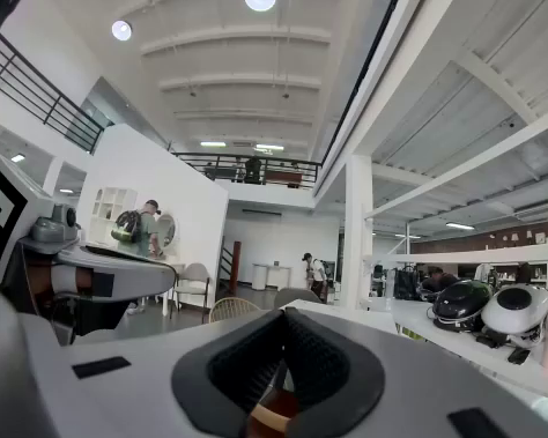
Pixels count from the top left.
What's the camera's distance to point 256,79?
Approx. 4.12 meters
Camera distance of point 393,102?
Approx. 1.04 meters
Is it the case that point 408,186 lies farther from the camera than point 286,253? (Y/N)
N
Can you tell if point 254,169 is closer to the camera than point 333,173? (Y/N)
N
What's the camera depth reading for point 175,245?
Approx. 2.62 meters
